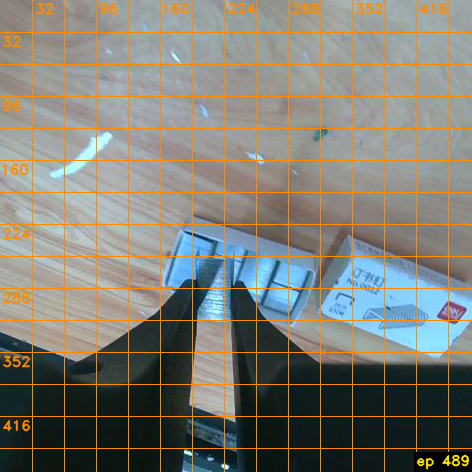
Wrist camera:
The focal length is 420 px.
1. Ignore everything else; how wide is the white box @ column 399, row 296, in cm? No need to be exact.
3 centimetres
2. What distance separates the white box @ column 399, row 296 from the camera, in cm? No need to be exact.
16 centimetres
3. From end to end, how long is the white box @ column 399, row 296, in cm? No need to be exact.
6 centimetres
